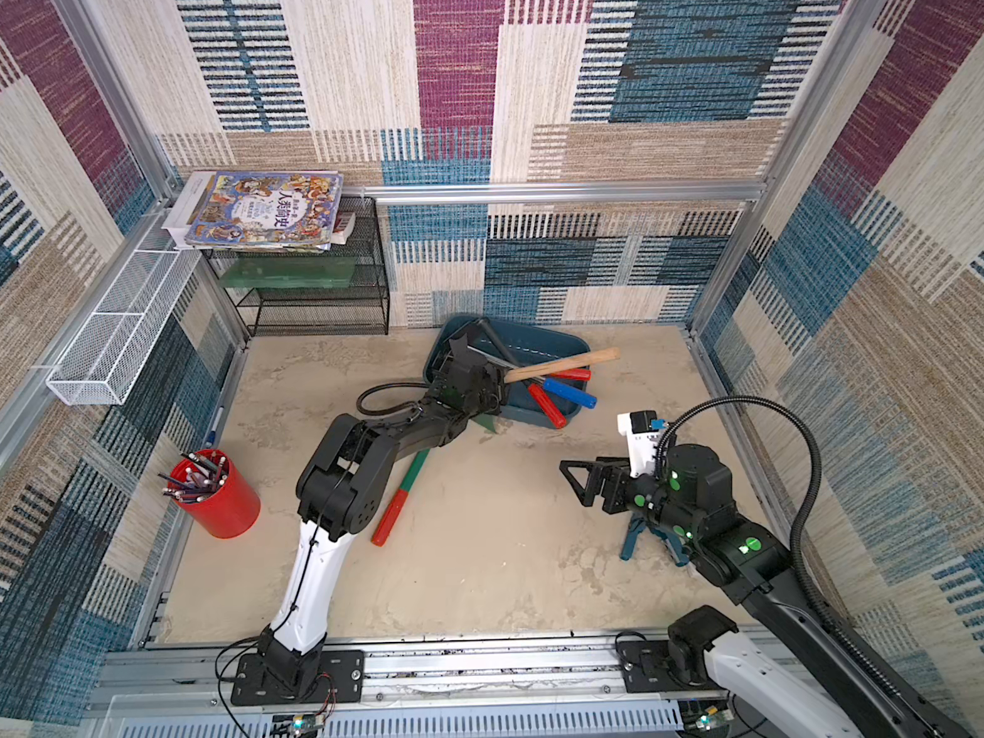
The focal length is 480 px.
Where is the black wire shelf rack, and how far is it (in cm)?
(340, 290), 117.3 cm
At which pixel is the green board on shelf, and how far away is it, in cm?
(312, 273), 102.4 cm
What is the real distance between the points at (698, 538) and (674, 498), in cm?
5.0
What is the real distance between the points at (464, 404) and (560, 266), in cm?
51.0
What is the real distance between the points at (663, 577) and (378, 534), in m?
0.515
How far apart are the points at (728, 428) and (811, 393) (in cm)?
20.3
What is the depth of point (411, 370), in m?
1.154
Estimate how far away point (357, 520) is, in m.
0.584
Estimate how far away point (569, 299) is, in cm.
121.6
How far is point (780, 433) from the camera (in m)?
0.975
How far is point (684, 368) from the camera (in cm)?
115.6
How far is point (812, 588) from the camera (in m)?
0.497
